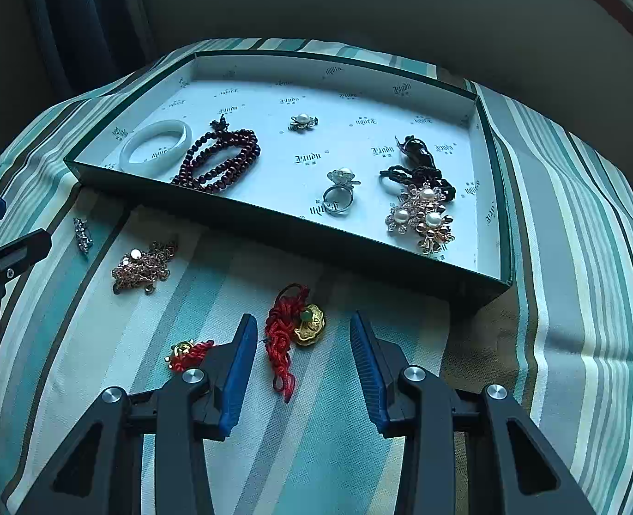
The depth of the spot at [490, 67] is 18.5 inches.
From the look of it, the spot at [327, 211] is 6.9 inches from the camera.
Along the camera's viewing axis, the spot at [292, 154] is 7.9 inches out.
Between the spot at [358, 423] and the spot at [305, 208], the greater distance from the camera belongs to the spot at [305, 208].
